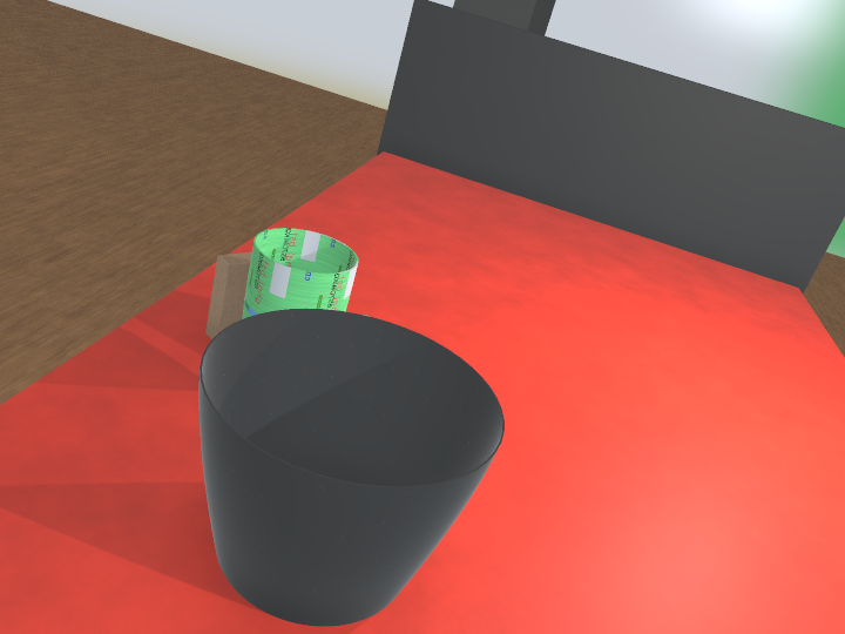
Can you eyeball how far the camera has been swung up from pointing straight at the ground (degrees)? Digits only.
65
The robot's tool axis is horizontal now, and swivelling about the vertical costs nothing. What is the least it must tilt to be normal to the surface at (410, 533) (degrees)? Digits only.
10
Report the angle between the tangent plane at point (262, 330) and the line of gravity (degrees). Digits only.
5
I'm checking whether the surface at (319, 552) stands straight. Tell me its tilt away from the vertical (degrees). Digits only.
11
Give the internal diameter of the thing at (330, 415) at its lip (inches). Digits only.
7
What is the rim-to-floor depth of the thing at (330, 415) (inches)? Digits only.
5
